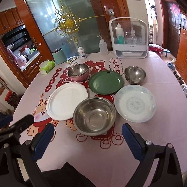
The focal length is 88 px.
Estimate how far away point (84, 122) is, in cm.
33.6
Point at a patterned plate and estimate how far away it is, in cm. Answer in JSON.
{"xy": [135, 103], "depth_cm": 32.6}
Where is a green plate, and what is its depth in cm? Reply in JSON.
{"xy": [105, 82], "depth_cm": 44.1}
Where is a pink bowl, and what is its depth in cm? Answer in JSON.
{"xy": [78, 77], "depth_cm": 44.6}
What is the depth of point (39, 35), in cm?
59.4
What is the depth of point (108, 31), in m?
0.55
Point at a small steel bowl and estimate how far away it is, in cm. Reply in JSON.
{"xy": [135, 74], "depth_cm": 38.2}
